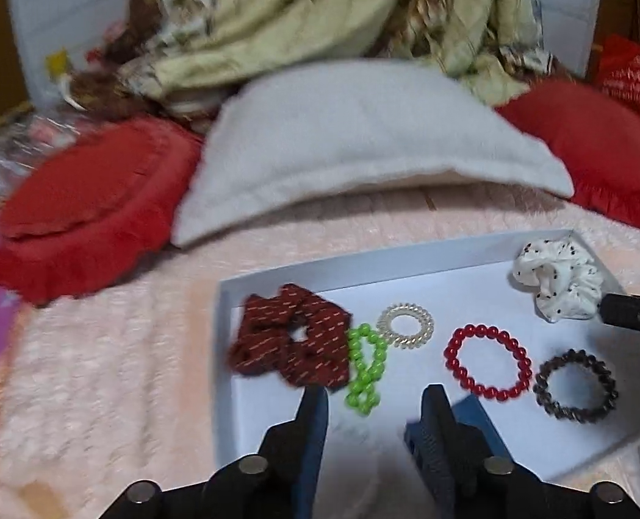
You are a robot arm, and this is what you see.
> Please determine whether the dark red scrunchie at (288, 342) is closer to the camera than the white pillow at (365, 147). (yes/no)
yes
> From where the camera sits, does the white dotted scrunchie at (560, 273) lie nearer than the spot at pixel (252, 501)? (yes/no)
no
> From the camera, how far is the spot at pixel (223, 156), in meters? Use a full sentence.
In this image, the depth of the spot at pixel (223, 156) is roughly 0.38 m.
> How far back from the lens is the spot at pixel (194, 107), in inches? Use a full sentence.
Looking through the camera, the spot at pixel (194, 107) is about 27 in away.
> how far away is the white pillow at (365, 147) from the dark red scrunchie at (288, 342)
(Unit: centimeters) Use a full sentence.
The distance from the dark red scrunchie at (288, 342) to the white pillow at (365, 147) is 20 cm.
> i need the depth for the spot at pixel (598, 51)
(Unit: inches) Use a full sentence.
In this image, the depth of the spot at pixel (598, 51) is roughly 34 in.
